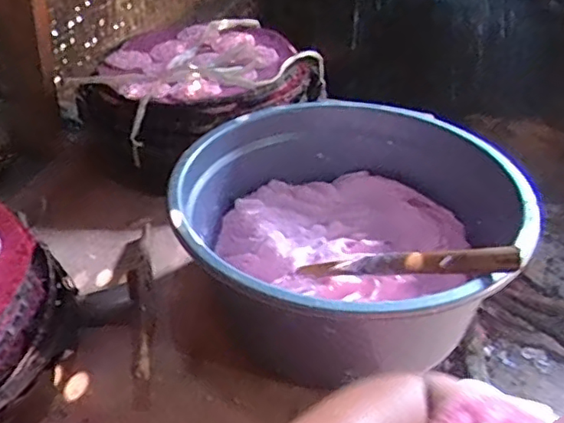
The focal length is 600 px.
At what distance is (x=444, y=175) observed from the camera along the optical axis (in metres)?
0.835

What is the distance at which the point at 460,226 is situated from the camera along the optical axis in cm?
80.2

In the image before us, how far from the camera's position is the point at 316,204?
86.2cm

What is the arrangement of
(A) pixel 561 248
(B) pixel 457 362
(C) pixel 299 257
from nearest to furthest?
(C) pixel 299 257 < (B) pixel 457 362 < (A) pixel 561 248

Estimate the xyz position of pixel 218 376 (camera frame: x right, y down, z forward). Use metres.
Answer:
(-0.074, 0.194, 0.700)

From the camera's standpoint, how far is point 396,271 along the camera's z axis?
0.659m

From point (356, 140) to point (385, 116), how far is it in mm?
55

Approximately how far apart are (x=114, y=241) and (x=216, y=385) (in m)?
0.308

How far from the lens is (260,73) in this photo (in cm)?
104.0

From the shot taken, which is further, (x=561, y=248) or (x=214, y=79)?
(x=561, y=248)

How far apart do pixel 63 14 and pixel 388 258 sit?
3.170ft

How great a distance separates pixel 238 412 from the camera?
65.8cm

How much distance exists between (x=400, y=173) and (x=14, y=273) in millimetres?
532

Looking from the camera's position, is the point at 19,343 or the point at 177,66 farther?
the point at 177,66

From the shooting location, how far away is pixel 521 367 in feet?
6.329

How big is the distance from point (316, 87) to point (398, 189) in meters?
0.333

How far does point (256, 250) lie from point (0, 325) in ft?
1.092

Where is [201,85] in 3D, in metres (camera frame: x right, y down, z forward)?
(-0.132, -0.208, 0.979)

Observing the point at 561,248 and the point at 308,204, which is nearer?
the point at 308,204

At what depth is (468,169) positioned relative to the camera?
2.649 feet

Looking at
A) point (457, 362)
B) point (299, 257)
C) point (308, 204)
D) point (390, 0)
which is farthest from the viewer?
point (390, 0)

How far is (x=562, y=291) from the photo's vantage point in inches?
83.43

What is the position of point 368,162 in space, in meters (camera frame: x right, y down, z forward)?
(0.126, -0.071, 0.885)
